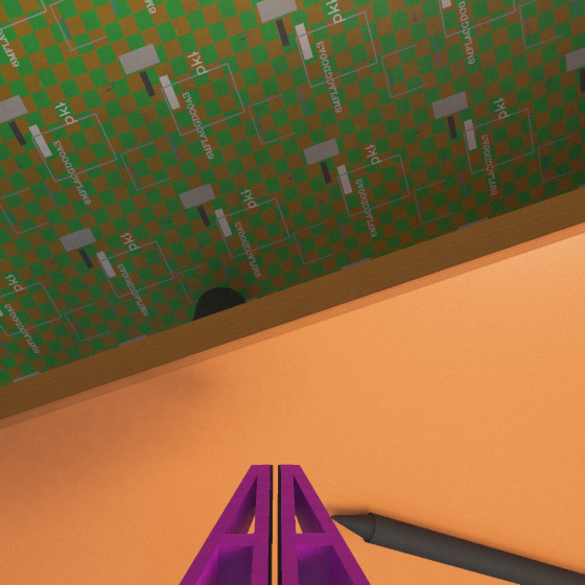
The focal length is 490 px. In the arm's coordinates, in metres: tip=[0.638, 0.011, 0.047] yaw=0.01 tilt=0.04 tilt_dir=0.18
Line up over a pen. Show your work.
Pen: at (455, 551)
Where the gripper would land: (270, 386)
Gap right in the image ≈ 0.061 m
Gap up in the image ≈ -0.061 m
Image right, in the arm's axes = (cos(yaw), sin(yaw)) = (cos(0.01), sin(0.01)) = (1.000, 0.010)
Image up, in the arm's axes = (-sin(yaw), cos(yaw)) = (-0.010, 1.000)
Move = gap right × image right + gap up × image up = 0.061 × (1.000, 0.010) + (-0.061) × (-0.010, 1.000) = (0.062, -0.060) m
Target = tip + move = (0.638, 0.011) + (0.062, -0.060) = (0.700, -0.049) m
Distance to move = √(0.062² + (-0.060)²) = 0.086 m
Lined up already (within 0.02 m)? 0.086 ≥ 0.02, so no
